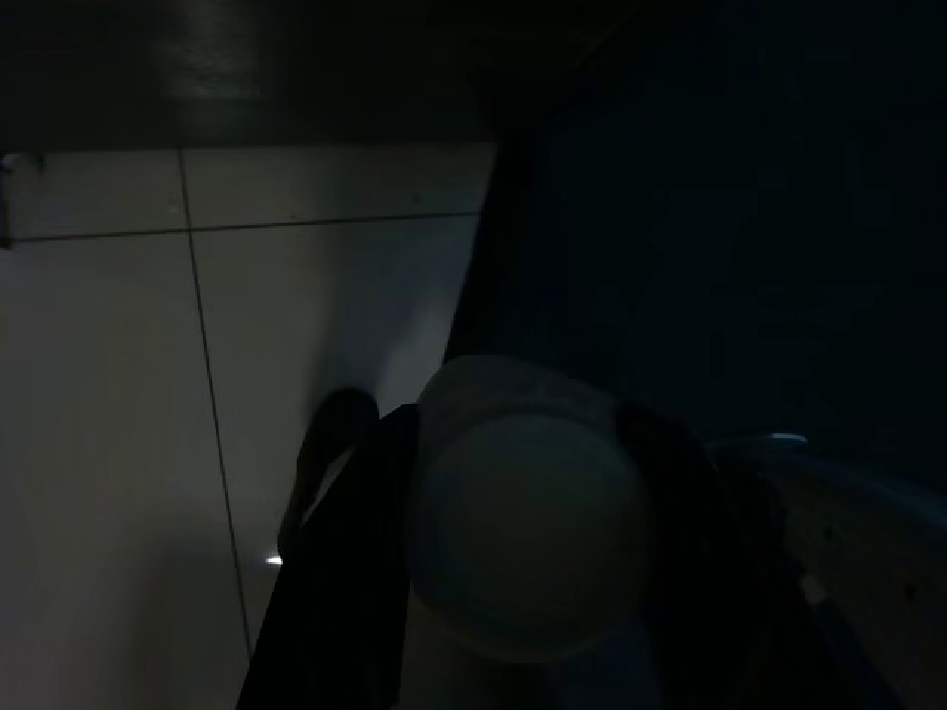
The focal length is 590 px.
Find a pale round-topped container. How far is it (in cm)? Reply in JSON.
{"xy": [527, 511], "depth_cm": 8.8}
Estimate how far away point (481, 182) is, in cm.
65.0
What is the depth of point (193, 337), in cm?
57.7
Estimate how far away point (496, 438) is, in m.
0.090
